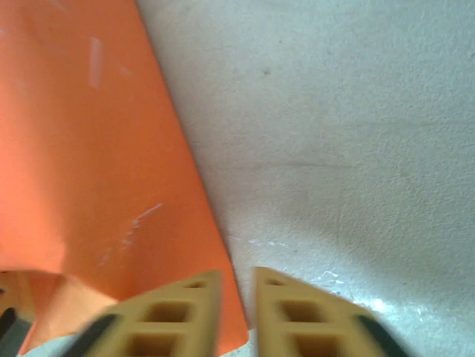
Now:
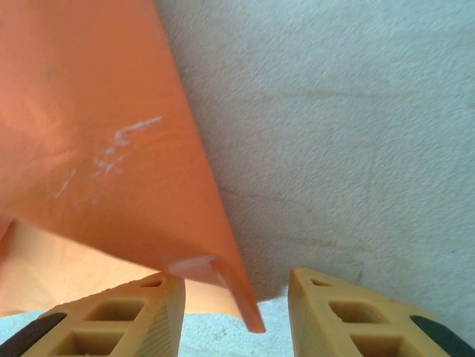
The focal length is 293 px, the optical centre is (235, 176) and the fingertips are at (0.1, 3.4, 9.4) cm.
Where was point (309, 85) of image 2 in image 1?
[287, 157]
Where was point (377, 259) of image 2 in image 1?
[350, 289]
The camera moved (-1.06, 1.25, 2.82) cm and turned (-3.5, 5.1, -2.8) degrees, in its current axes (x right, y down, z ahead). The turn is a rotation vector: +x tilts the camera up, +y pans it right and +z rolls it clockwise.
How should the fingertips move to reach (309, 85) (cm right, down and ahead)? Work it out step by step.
In image 1: (287, 157)
Lens distortion: small
Without the rotation = (287, 157) rotated by (3.5, -5.1, 2.8) degrees = (262, 141)
Shift in y = 141 - 85 = 56 px
Pixels from centre = 141 - 176 = -35 px
Depth = (focal length × move down - pixels from centre × move ahead) / shift = (293 × 1.25 - (-35) × 2.82) / 56 = (366.25 - (-98.7)) / 56 = 464.95 / 56 = 8.3 cm
Right of the camera = (x - centre x) × depth / focal length = (309 - 235) × 8.3 / 293 = 2.1 cm
Down from the camera = (y - centre y) × depth / focal length = (85 - 176) × 8.3 / 293 = -2.6 cm
Offset = (right, down, depth) - fingertips = (2.1, -2.6, 8.3) - (0.1, 3.4, 9.4) = (2.0, -6.0, -1.1) cm
If I closed now, would that point be between the fingertips? no
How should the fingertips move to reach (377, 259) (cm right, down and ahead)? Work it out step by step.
In image 1: (350, 289)
Lens distortion: small
Without the rotation = (350, 289) rotated by (3.5, -5.1, 2.8) degrees = (314, 271)
Shift in x = 314 - 377 = -63 px
Pixels from centre = 314 - 235 = 79 px
Depth = (focal length × move right - pixels from centre × move ahead) / shift = (293 × (-1.06) - 79 × 2.82) / (-63) = (-310.58 - 222.78) / (-63) = -533.36 / (-63) = 8.5 cm
Right of the camera = (x - centre x) × depth / focal length = (377 - 235) × 8.5 / 293 = 4.1 cm
Down from the camera = (y - centre y) × depth / focal length = (259 - 176) × 8.5 / 293 = 2.4 cm
Offset = (right, down, depth) - fingertips = (4.1, 2.4, 8.5) - (0.1, 3.4, 9.4) = (4.0, -1.0, -0.9) cm
If I closed now, would that point be between the fingertips? maybe
